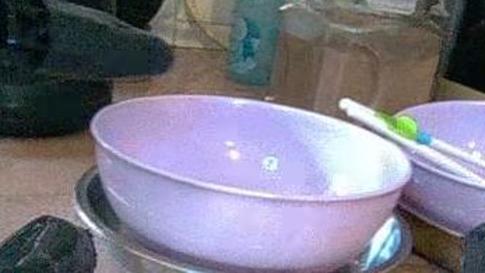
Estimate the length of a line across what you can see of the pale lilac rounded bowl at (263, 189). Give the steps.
True size ~ 12.3 cm
Endpoints: (96, 158), (390, 213)
Size in the image = sqrt((390 - 96)**2 + (213 - 158)**2) = 299 px
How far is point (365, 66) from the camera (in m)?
0.432
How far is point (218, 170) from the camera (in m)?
0.307
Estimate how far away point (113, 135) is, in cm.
26.2
